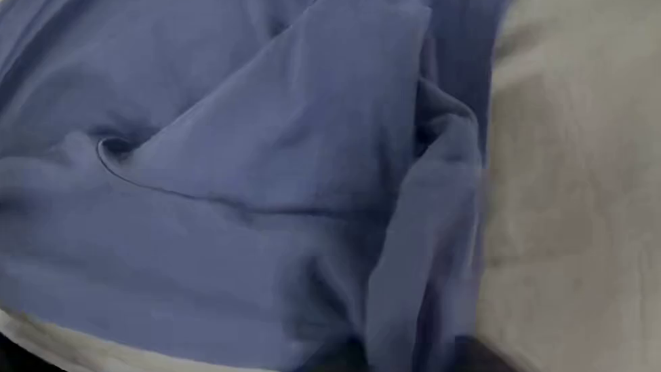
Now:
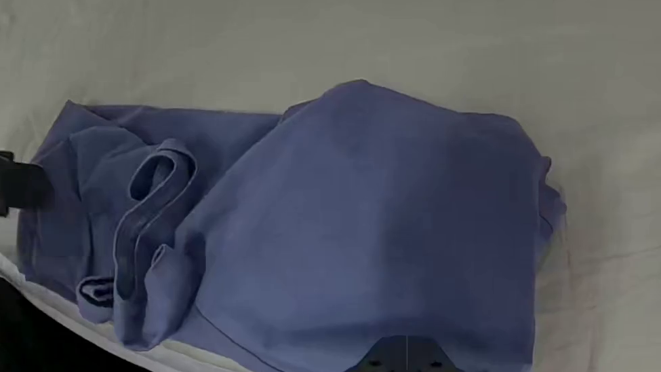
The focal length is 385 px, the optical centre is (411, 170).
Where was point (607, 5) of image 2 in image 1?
out of view
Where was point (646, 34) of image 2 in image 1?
out of view
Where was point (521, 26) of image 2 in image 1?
out of view
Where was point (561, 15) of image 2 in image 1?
out of view
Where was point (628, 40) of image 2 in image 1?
out of view
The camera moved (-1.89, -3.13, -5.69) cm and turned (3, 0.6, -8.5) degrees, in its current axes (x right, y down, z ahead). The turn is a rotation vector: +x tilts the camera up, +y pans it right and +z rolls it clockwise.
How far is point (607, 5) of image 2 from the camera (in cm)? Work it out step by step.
Same point in image 1: out of view, so can't triangulate
Depth: about 27.4 cm
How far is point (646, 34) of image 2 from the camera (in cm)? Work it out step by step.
Same point in image 1: out of view, so can't triangulate
Depth: about 26.1 cm
